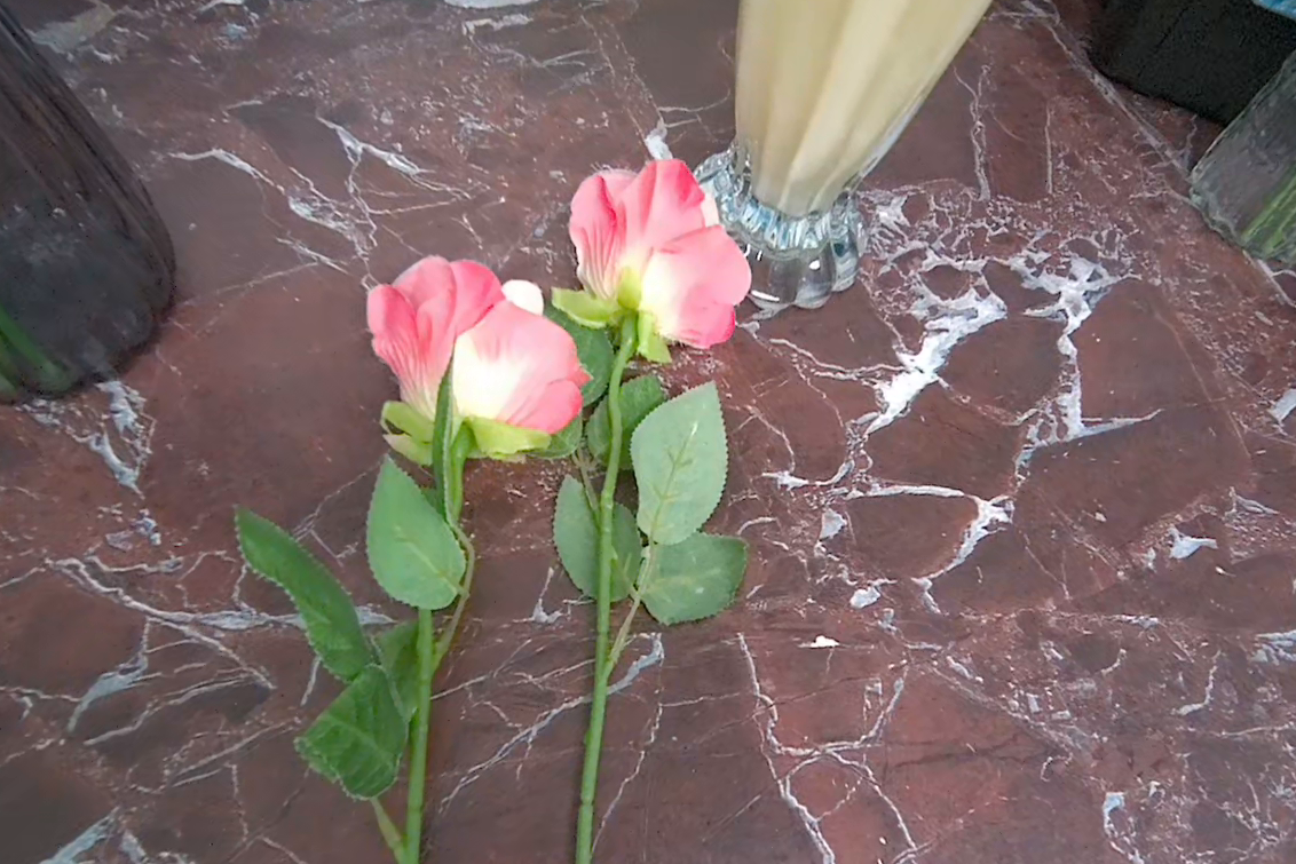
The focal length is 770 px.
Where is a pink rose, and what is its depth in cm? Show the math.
Pixel: (657, 256)
Endpoints: (603, 171), (709, 346)
Size in the image = sqrt((709 - 603)^2 + (346 - 171)^2) = 205 px
Physical size ≈ 8.0 cm
Depth = focal length * physical size / size in the image = 770 * 8.0 / 205 = 30.0 cm
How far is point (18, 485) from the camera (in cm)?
27.9
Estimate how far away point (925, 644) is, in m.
0.306
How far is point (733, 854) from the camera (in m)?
0.266
